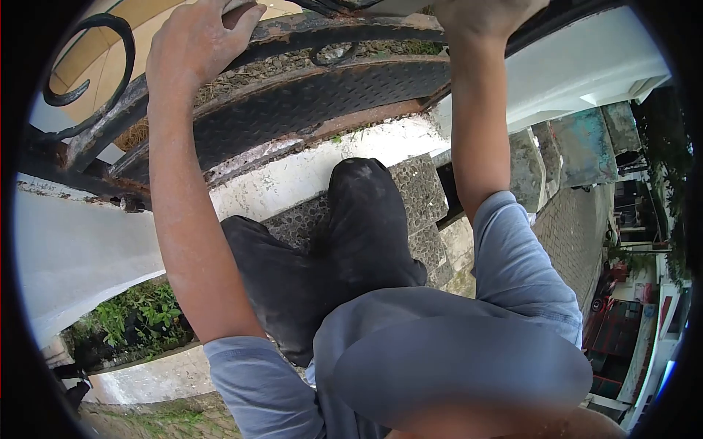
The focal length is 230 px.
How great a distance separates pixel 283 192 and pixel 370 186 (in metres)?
0.232

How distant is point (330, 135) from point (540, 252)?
1.899ft

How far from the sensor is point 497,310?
21.1cm

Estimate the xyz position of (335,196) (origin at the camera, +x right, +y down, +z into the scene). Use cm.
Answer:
(-5.4, -5.4, 50.9)

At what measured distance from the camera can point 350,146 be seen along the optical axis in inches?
24.68

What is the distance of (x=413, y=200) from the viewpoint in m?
0.804

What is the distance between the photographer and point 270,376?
0.159 metres

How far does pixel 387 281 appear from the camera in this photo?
500mm

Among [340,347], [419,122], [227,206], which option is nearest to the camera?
[340,347]

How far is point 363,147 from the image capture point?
64.2 centimetres

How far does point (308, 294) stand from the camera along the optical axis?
1.454ft

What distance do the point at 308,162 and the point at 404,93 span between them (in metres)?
0.315

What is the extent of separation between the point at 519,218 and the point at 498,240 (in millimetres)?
41

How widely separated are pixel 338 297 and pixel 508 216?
364 millimetres

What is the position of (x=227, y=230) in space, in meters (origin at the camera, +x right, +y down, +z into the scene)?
(-0.272, 0.021, 0.409)

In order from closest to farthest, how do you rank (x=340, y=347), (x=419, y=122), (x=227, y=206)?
1. (x=340, y=347)
2. (x=227, y=206)
3. (x=419, y=122)

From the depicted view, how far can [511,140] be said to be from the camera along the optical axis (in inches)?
59.11

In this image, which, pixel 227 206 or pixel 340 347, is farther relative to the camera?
pixel 227 206

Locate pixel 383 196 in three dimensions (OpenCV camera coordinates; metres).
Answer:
(0.055, -0.052, 0.496)

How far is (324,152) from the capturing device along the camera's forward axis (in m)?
0.603

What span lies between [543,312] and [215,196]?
26.71 inches
